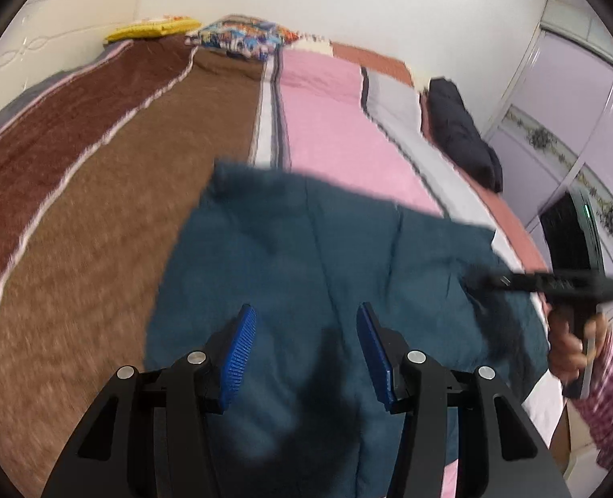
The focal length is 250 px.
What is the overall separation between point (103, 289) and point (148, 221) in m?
0.088

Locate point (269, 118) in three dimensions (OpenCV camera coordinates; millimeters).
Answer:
(-77, -273, 468)

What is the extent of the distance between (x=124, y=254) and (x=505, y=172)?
77.81 inches

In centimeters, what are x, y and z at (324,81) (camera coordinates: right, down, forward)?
(6.7, -60.7, 75.8)

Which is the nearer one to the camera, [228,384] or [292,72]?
[228,384]

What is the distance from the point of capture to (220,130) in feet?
1.251

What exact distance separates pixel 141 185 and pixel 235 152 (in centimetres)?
15.3

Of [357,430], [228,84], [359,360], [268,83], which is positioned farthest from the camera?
[268,83]

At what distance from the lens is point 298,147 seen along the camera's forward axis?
412 millimetres

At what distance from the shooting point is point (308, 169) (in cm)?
37.1

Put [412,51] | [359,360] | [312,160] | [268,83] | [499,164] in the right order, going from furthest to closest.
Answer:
[412,51]
[499,164]
[268,83]
[312,160]
[359,360]

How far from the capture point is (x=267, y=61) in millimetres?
678

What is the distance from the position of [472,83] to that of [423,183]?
1405mm

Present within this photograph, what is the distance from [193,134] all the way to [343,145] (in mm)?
292

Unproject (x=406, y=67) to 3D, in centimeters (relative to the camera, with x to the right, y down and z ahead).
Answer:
(52.8, -96.7, 98.7)

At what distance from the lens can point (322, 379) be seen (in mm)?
132

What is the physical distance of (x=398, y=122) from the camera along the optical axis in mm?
859

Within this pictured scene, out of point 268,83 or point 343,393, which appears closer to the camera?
point 343,393

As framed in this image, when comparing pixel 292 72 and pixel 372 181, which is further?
pixel 292 72

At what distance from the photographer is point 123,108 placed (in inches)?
13.61

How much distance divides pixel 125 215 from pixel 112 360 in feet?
0.499

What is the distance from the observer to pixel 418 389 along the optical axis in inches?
2.36

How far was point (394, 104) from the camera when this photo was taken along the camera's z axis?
2.856ft
